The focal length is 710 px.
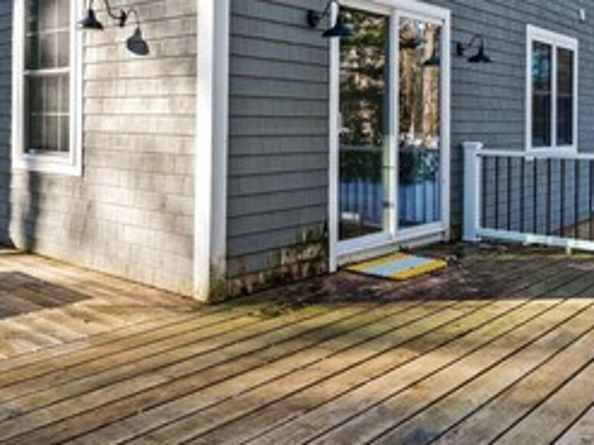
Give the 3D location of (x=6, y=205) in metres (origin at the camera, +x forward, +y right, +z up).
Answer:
(6.03, -2.55, 0.15)

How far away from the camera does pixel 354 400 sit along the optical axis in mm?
3030

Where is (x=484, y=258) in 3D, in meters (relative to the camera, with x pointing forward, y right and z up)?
(6.13, 1.51, -0.26)

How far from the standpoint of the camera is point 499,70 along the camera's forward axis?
7.66m

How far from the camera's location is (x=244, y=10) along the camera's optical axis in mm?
4381

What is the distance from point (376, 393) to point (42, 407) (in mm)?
1350

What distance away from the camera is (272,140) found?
4.78m

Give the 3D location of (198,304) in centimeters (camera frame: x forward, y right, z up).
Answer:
(441, -62, -48)

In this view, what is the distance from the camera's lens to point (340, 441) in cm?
265

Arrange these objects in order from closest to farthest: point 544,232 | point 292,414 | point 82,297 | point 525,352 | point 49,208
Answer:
point 292,414 < point 525,352 < point 82,297 < point 49,208 < point 544,232

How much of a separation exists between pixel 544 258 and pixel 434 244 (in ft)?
3.05

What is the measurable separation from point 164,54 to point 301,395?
8.09 feet

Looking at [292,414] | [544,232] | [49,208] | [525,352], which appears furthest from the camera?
[544,232]

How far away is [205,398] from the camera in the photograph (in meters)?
2.98

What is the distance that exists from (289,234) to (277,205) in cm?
25

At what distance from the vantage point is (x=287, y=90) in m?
4.85

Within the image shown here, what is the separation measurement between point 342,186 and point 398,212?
2.75 feet

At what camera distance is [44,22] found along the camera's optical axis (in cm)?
551

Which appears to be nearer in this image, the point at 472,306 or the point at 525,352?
the point at 525,352

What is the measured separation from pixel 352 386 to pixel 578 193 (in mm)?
7324

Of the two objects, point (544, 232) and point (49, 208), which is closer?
point (49, 208)

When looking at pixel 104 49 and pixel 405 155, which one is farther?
pixel 405 155

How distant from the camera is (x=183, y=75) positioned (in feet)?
14.4
